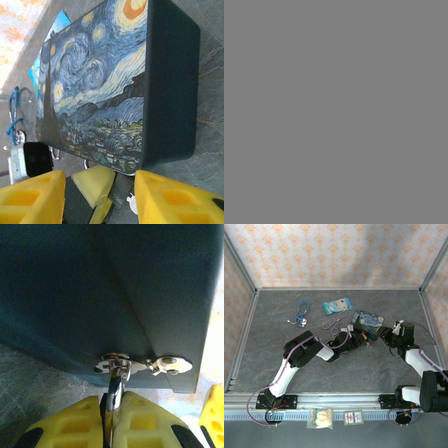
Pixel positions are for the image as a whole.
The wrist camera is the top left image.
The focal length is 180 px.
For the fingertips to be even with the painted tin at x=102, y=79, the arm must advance 2.7 inches.
